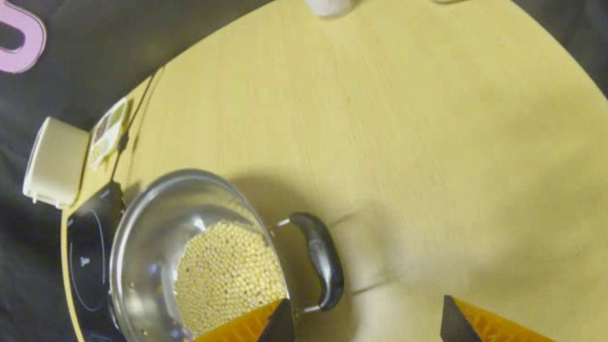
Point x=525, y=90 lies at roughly 21.7 centimetres from the camera.
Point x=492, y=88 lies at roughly 23.6 centimetres from the camera.
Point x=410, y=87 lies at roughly 28.0 centimetres from the camera.
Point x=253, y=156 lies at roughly 34.7 centimetres from the camera.
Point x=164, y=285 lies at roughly 33.7 centimetres from the camera.
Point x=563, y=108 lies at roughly 19.1 centimetres from the camera.
